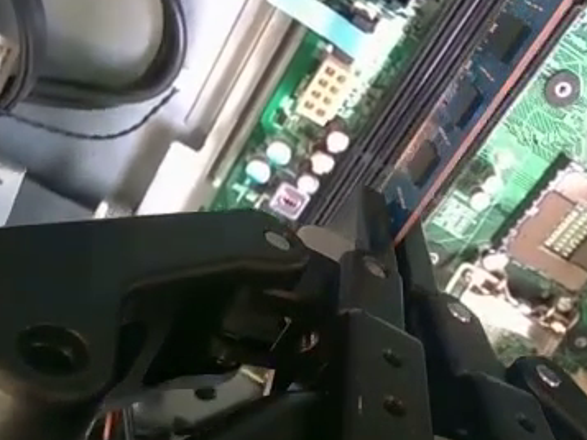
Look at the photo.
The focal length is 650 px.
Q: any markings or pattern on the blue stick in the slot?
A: It has a row of dark rectangular chips along it, with small pale marks between them.
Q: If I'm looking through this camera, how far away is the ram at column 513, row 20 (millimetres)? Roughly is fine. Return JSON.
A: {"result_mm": 142}
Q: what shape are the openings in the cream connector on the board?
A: small and roughly square
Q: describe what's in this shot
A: A black gripper reaches over a green computer motherboard, with its fingers at a blue memory module beside dark slots, and grey metal casing and a black cable off to the left.
